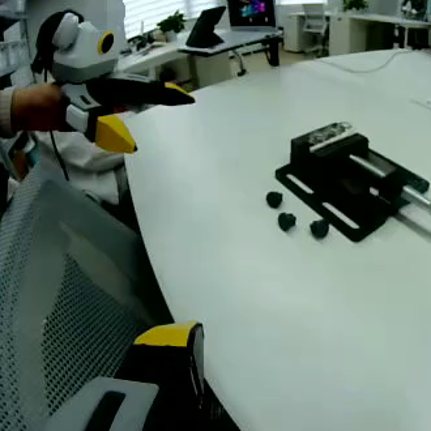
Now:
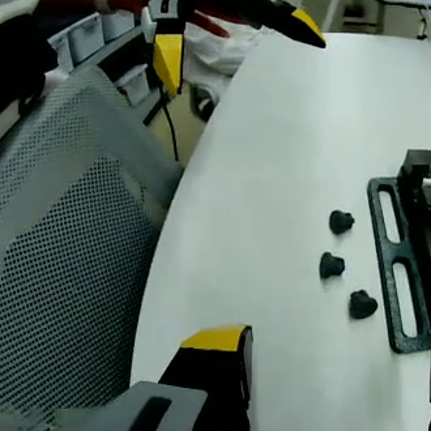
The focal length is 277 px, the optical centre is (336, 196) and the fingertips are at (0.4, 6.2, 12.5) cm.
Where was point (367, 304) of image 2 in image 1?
[321, 224]
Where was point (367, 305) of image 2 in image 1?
[321, 224]
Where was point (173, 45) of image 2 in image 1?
[116, 120]
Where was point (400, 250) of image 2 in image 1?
[317, 195]
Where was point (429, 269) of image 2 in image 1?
[342, 189]
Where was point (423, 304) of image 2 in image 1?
[351, 210]
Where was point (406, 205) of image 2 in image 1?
[307, 167]
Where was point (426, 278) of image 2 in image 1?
[343, 195]
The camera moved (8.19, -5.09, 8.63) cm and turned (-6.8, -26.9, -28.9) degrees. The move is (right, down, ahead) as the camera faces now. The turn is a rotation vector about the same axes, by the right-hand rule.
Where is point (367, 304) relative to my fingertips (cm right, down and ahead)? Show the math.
Same point in image 1: (321, 224)
Lens distortion: too large to triangulate
Depth by eye ≈ 16.5 cm
Right of the camera ≈ 1.9 cm
Down from the camera ≈ 6.8 cm
From the fingertips = (right, down, depth) − fingertips = (1.9, 6.8, 16.5) − (0.4, 6.2, 12.5) = (1.5, 0.6, 4.0) cm
Between the fingers? no
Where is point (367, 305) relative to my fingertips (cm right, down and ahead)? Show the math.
Same point in image 1: (321, 224)
Lens distortion: too large to triangulate
Depth by eye ≈ 16.5 cm
Right of the camera ≈ 1.9 cm
Down from the camera ≈ 6.8 cm
From the fingertips = (right, down, depth) − fingertips = (1.9, 6.8, 16.5) − (0.4, 6.2, 12.5) = (1.5, 0.6, 4.0) cm
Between the fingers? no
